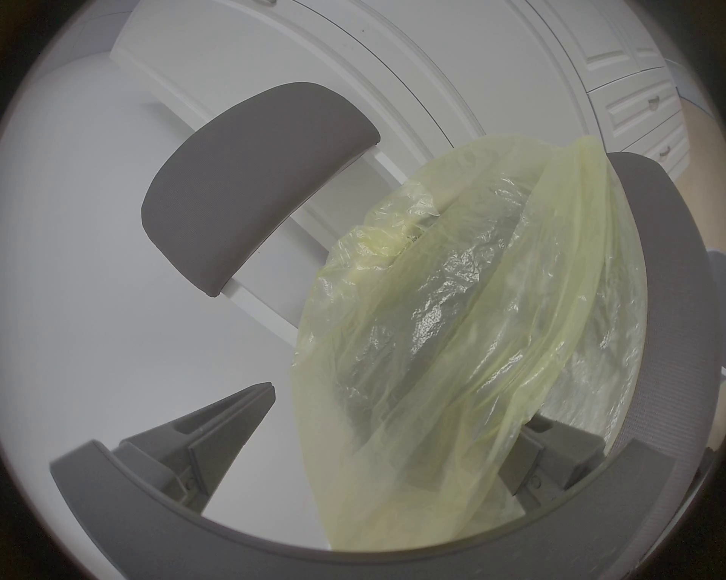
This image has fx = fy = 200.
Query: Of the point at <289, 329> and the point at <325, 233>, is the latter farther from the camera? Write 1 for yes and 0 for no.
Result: 1
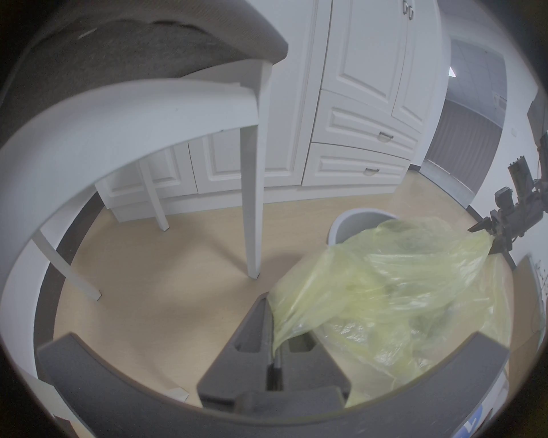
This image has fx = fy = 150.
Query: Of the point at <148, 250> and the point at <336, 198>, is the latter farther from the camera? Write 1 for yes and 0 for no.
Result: 1
